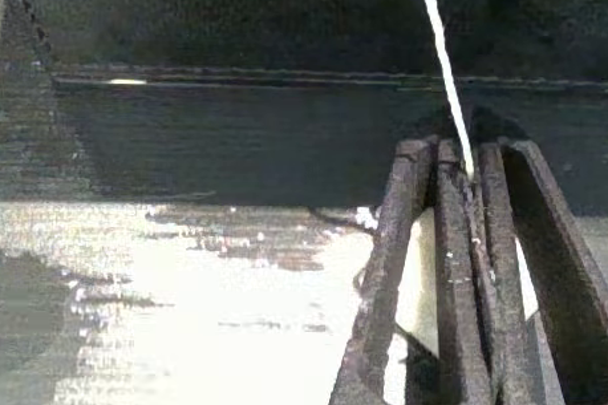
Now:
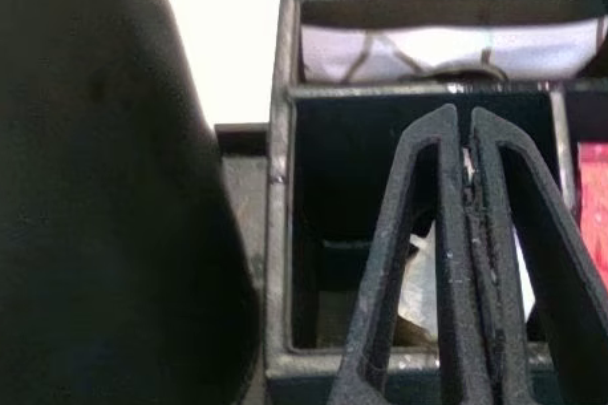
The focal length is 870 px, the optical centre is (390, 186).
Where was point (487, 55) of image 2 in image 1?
out of view
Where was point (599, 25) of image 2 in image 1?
out of view
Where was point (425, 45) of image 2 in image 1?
out of view
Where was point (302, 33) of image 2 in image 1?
out of view
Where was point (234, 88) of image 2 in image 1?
out of view
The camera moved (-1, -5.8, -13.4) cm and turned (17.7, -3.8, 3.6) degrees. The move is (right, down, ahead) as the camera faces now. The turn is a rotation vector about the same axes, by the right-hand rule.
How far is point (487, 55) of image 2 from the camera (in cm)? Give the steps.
Match in image 1: out of view, so can't triangulate
Depth by eye: about 25.7 cm
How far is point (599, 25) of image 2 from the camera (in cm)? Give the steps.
Match in image 1: out of view, so can't triangulate
Depth by eye: about 25.4 cm
